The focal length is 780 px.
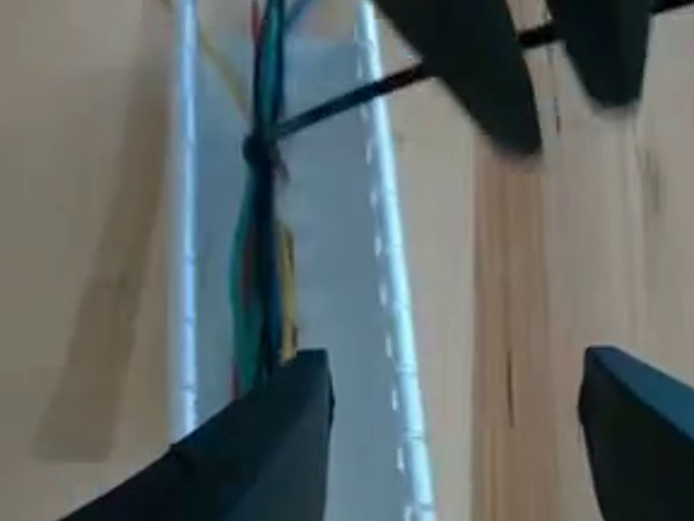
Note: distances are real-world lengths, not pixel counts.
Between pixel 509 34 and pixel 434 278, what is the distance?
0.373 ft

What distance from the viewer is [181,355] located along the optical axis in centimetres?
20.8

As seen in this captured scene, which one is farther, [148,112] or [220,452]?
[148,112]

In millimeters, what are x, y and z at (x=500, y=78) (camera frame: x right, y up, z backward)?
(23, 27, -114)

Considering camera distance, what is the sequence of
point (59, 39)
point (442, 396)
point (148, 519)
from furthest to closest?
1. point (59, 39)
2. point (442, 396)
3. point (148, 519)

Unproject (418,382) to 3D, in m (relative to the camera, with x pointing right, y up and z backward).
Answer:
(0.019, -0.032, -0.208)

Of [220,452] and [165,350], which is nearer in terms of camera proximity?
[220,452]

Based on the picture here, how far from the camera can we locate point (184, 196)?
0.741 ft

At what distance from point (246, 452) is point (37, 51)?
205 millimetres

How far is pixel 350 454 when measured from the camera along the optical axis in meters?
0.200

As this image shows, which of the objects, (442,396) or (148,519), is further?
(442,396)

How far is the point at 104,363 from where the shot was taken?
0.680 feet

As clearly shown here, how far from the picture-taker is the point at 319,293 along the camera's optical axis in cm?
21.6

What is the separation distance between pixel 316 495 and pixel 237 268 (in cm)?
13.1

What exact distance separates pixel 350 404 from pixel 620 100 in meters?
0.110

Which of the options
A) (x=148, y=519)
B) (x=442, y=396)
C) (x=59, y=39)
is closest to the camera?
(x=148, y=519)

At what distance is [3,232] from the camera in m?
0.220

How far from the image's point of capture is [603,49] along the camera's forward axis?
0.413ft

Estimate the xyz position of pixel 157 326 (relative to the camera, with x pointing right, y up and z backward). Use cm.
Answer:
(-4.9, -1.7, -21.1)

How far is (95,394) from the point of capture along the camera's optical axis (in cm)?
20.4

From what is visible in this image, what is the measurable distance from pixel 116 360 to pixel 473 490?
0.098m

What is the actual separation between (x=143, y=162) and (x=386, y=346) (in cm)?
8.7

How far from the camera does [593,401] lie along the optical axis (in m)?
0.100
